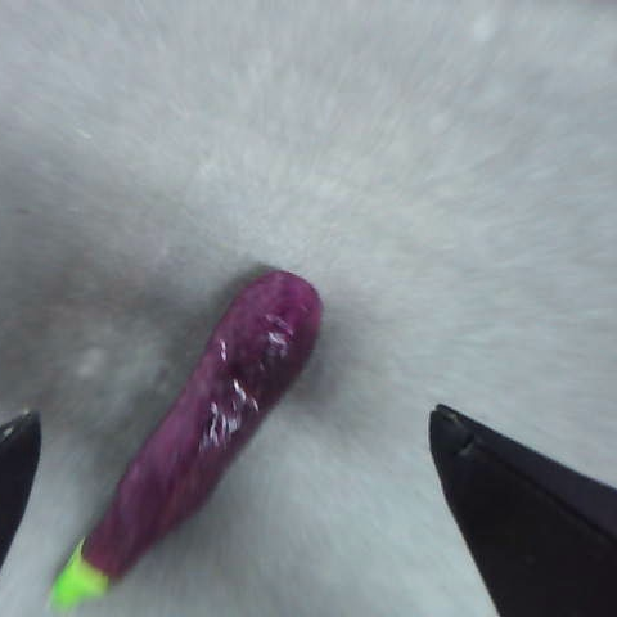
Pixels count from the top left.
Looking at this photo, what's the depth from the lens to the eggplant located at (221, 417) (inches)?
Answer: It's roughly 9.5 in from the lens.
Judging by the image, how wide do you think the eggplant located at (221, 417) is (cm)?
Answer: It's about 3.4 cm across.
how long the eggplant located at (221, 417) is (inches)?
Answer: My estimate is 6.4 in.
